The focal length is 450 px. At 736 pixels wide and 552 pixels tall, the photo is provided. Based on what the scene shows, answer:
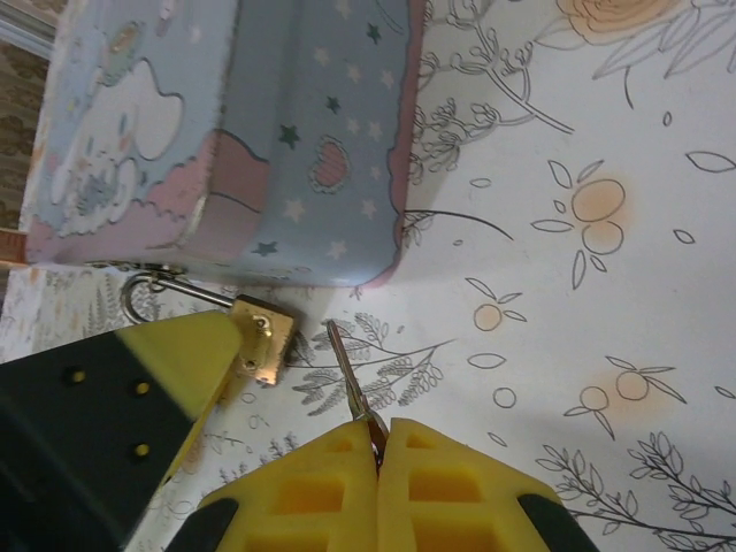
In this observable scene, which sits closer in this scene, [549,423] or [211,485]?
[549,423]

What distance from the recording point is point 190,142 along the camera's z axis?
0.110 metres

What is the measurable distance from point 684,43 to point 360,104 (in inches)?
3.31

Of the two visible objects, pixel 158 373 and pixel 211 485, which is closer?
pixel 158 373

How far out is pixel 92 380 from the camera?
126 mm

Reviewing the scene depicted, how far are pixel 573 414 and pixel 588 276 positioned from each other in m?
0.035

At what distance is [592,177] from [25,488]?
0.173 m

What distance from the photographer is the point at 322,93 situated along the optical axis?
0.408 feet

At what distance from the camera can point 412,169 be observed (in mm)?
158

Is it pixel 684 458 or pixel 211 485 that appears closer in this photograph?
pixel 684 458

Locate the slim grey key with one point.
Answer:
[349,374]

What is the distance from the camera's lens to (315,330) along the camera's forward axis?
0.178m

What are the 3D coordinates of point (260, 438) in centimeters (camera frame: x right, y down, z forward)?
(-4.7, 6.9, 19.0)

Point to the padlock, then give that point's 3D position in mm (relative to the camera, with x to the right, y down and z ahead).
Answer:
(262, 337), at (-43, 25, 178)

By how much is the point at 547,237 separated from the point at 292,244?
0.228 feet

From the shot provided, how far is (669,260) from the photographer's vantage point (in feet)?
0.336

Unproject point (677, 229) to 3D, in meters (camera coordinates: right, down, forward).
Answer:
(0.070, -0.011, 0.102)

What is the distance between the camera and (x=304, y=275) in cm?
14.3

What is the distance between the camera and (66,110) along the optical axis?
207mm
